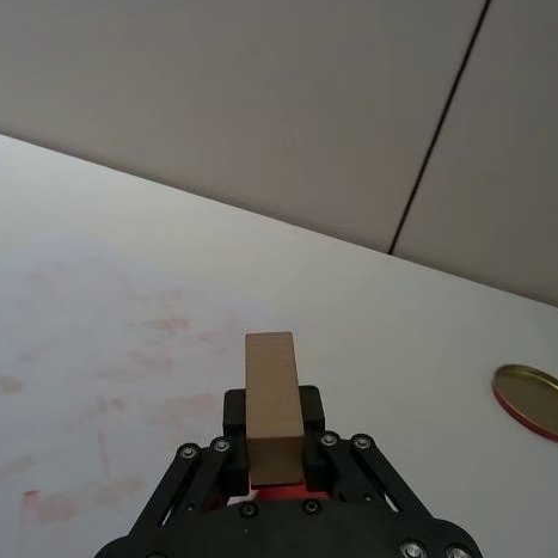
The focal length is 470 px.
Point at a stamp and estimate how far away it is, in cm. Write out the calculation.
Location: (271, 379)
Edge pixels: (272, 332), (275, 486)
Size in the image = √((275 - 272)² + (486 - 332)²) = 154 px
Actual size ≈ 5.2 cm
Distance from the camera = focal length × actual size / size in the image = 470 × 5.2 / 154 = 15.9 cm
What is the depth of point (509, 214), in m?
0.421
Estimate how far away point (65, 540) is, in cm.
18.1
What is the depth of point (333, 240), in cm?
46.0
